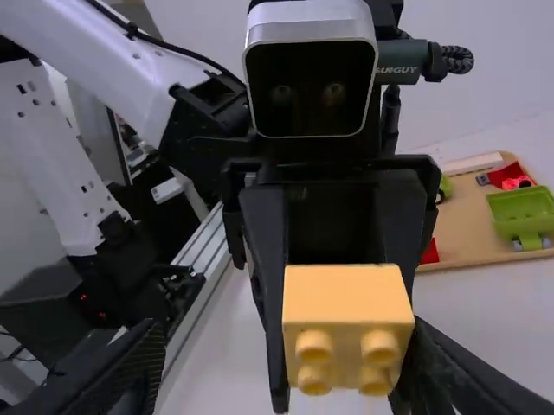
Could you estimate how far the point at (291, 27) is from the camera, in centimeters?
10.6 centimeters
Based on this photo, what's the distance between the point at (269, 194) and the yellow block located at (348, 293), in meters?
0.059 meters
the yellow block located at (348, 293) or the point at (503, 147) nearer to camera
the yellow block located at (348, 293)
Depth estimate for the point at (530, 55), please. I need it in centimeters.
59.9 centimeters
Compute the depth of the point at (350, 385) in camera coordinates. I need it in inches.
3.6 inches
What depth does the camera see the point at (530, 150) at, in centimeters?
55.5 centimeters
